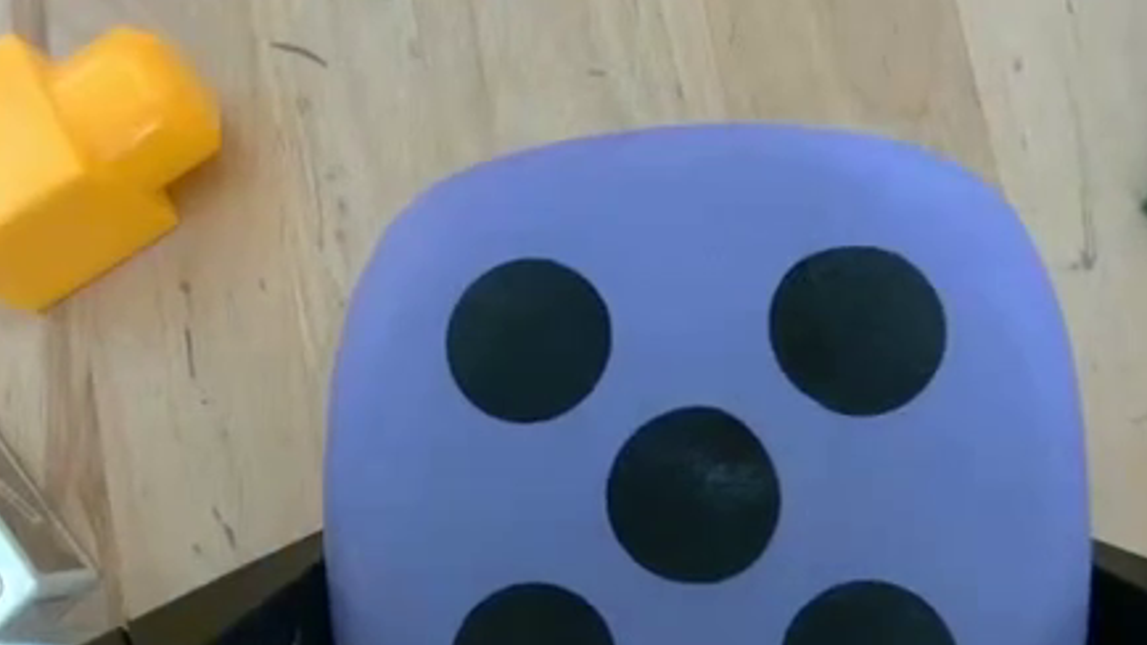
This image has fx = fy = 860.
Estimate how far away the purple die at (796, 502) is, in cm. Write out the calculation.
True span: about 7.5 cm
Edge pixels: (326, 502), (1084, 502)
Span in pixels = 1084 - 326 = 758 px
Depth = focal length * true span / span in pixels = 860 * 7.5 / 758 = 8.5 cm
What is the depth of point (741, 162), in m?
0.083
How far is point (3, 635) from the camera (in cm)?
15.9
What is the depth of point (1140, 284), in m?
0.157
